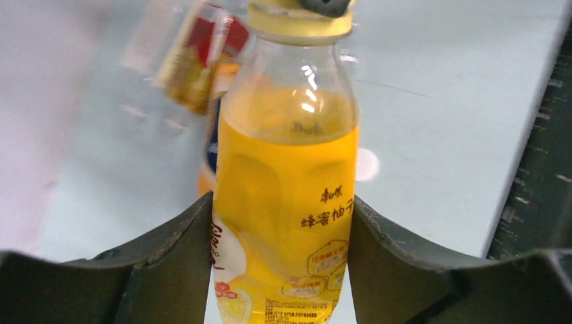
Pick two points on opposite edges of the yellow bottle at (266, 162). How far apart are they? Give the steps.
Real span ≈ 4.9 cm
Opposite edges: (217, 159), (355, 168)
Apparent span = √((355 - 217)² + (168 - 159)²) = 138 px
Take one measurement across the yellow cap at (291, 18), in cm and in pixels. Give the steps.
Real span ≈ 2.8 cm
Opposite edges: (247, 18), (351, 18)
Apparent span = 351 - 247 = 104 px
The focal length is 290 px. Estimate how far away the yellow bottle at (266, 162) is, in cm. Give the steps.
Depth = focal length × real span / apparent span = 290 × 4.9 / 138 = 10.3 cm
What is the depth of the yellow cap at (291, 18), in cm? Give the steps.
Depth = focal length × real span / apparent span = 290 × 2.8 / 104 = 7.8 cm
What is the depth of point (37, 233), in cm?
57.9
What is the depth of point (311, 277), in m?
0.121
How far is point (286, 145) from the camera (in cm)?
8.8
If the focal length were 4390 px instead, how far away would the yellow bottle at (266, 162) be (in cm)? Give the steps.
Depth = focal length × real span / apparent span = 4390 × 4.9 / 138 = 155.9 cm
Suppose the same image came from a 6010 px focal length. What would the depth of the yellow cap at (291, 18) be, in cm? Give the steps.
Depth = focal length × real span / apparent span = 6010 × 2.8 / 104 = 161.8 cm
